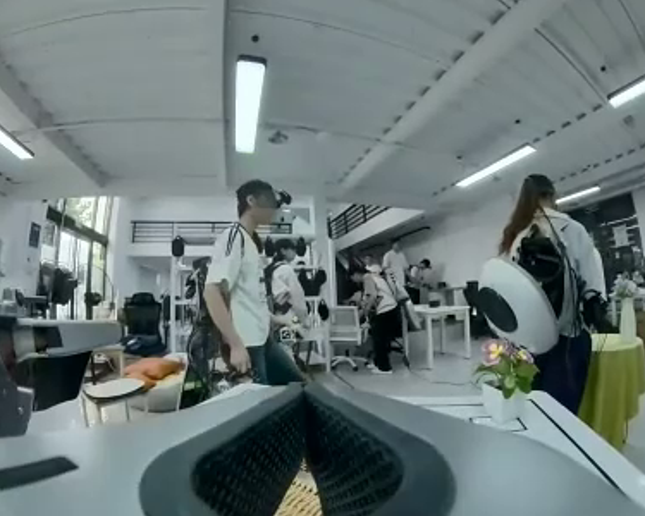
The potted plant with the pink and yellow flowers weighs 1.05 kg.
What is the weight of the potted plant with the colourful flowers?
The potted plant weighs 1.05 kg.
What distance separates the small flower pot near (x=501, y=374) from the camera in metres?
0.40 m
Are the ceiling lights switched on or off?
The ceiling lights are switched on.
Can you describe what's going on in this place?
Several people are standing and moving around a bright, white-walled indoor space with desks, chairs and shelves, and some of them wear gear on their heads or backs. Potted and vased flowers decorate the tables, and a railed upper level is visible at the back. Grey parts of the gripper fill the bottom of the view.
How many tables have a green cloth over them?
One table has a green cloth over it.
